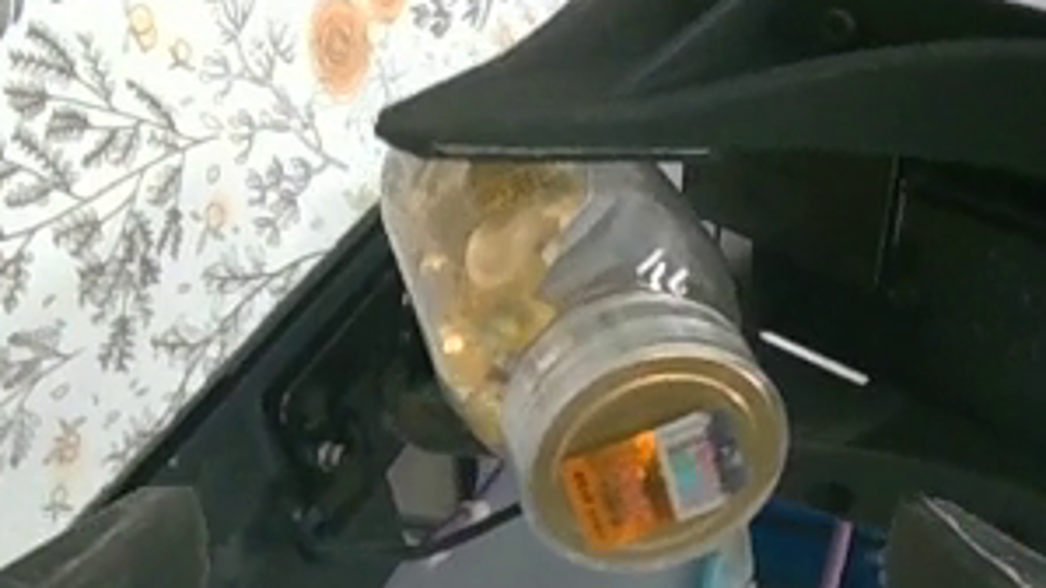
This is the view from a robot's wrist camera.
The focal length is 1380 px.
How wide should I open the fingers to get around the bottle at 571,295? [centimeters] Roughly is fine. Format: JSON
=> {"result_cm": 5}
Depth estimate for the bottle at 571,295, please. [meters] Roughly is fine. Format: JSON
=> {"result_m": 0.20}
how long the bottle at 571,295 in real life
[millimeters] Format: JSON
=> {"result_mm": 69}
